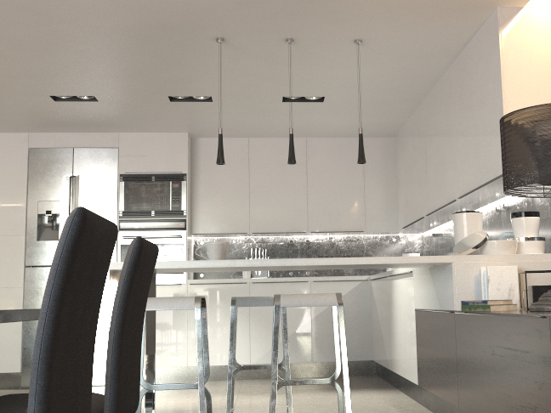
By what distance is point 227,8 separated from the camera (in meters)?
4.49

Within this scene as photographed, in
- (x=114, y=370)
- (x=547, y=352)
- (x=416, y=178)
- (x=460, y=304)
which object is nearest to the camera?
(x=114, y=370)

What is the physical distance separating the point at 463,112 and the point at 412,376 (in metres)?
1.95

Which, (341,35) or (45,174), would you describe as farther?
(45,174)

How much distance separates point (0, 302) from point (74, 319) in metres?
6.39

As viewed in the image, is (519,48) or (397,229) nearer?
(519,48)

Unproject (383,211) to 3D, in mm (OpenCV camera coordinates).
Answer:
(1163, 50, 7946)

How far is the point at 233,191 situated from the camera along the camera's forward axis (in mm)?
7951

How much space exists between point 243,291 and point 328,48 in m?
3.15

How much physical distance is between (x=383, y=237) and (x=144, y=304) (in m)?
5.99

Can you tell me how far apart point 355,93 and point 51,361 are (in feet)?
16.8

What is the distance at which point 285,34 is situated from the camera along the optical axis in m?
4.91

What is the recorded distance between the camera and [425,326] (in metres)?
4.96

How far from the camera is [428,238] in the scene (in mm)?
7934

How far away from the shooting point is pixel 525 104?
4.33m

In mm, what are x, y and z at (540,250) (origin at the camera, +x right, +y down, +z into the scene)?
(1598, 266, 4402)

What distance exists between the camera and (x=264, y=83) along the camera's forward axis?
6032mm

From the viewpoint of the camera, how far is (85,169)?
7703 millimetres

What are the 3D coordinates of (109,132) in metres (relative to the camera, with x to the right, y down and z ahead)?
(-1.67, -0.75, 7.76)

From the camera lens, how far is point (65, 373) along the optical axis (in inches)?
61.5

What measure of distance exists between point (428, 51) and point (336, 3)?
111 cm

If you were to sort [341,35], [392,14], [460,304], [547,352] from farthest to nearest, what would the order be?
1. [341,35]
2. [392,14]
3. [460,304]
4. [547,352]

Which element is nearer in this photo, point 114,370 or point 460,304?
point 114,370
